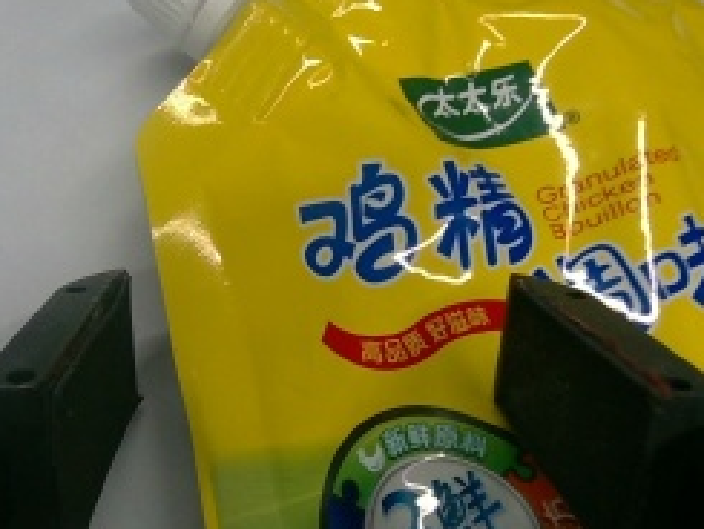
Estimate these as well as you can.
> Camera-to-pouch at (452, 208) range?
Maybe 12.4 centimeters.
